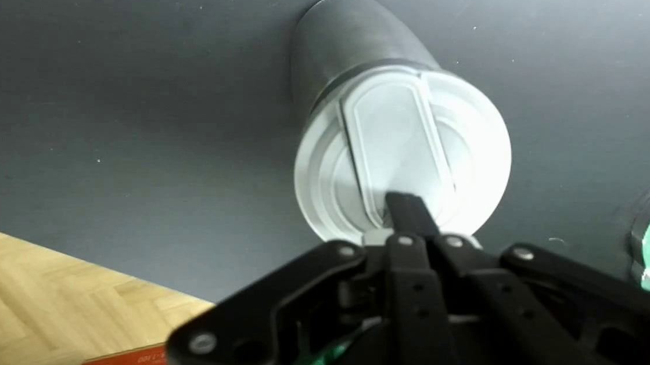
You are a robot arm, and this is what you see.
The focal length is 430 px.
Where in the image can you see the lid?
(390, 134)
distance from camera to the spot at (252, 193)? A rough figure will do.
443 millimetres
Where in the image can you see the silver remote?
not in this picture
